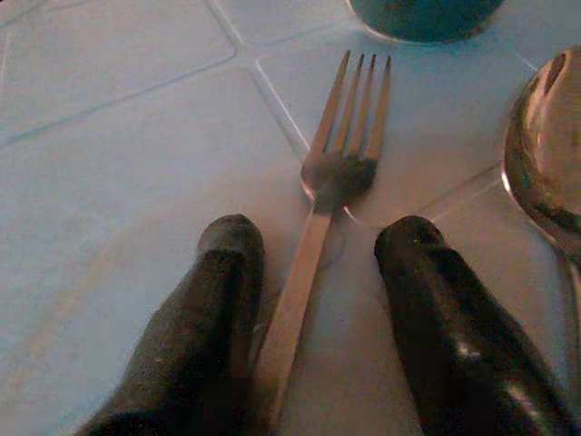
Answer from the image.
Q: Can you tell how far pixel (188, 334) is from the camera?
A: 61 mm
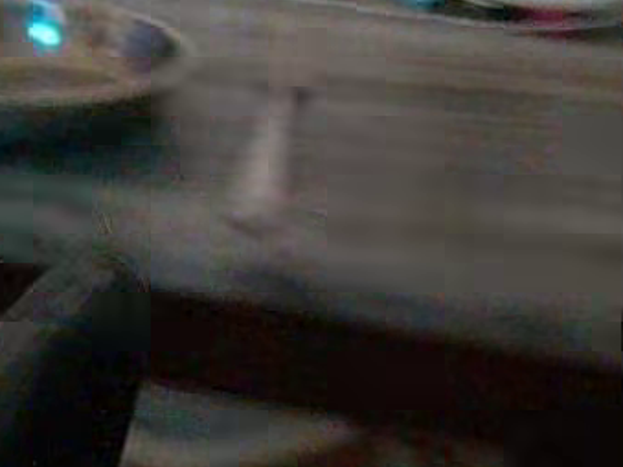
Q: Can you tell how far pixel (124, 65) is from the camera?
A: 333 mm
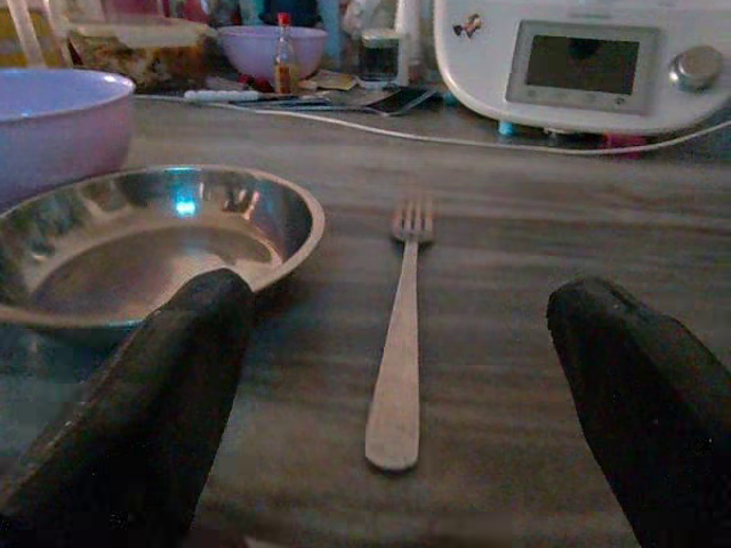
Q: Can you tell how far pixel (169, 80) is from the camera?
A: 533 mm
